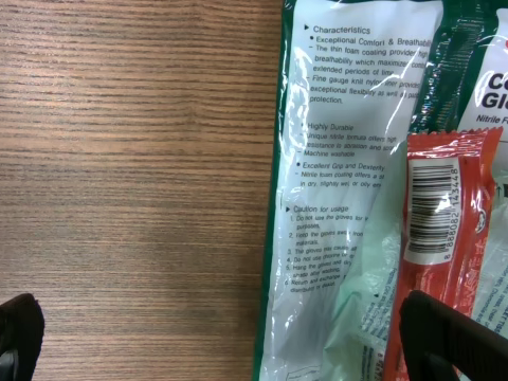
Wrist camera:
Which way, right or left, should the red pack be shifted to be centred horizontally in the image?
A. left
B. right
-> A
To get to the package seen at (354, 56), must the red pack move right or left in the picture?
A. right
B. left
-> B
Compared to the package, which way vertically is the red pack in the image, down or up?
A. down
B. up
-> A
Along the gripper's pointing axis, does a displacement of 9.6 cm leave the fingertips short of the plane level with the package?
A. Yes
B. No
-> B
